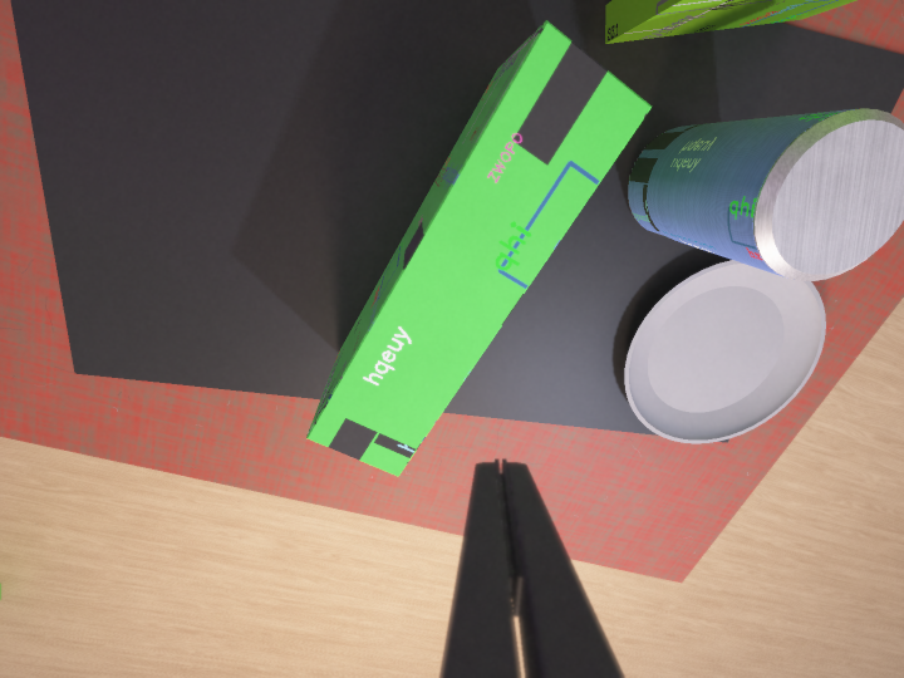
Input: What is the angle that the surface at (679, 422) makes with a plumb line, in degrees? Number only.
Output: 66
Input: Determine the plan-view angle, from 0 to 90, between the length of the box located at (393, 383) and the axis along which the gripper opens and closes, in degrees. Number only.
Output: 58
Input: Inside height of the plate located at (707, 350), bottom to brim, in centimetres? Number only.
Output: 1.0
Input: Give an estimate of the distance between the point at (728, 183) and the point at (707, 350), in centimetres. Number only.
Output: 17.7
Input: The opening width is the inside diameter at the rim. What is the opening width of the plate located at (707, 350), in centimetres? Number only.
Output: 14.4
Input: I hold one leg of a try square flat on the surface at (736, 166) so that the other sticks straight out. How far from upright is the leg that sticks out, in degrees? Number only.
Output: 90
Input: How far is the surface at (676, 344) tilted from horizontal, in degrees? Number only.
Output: 0
